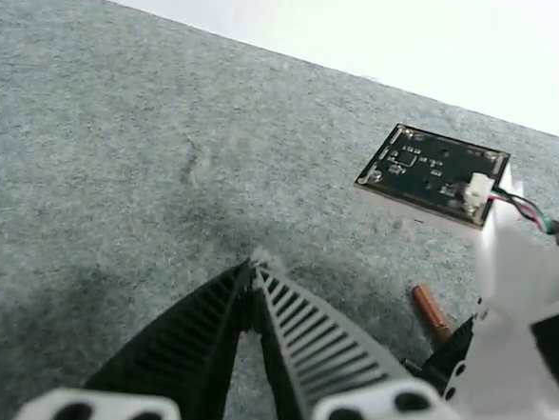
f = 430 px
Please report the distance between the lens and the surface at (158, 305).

Estimated at 8.4 in.

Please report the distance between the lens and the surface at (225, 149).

Estimated at 12.1 in.

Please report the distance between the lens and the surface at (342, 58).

Estimated at 16.9 in.

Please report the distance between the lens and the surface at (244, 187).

Estimated at 11.2 in.

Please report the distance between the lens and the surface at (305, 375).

Estimated at 3.4 in.

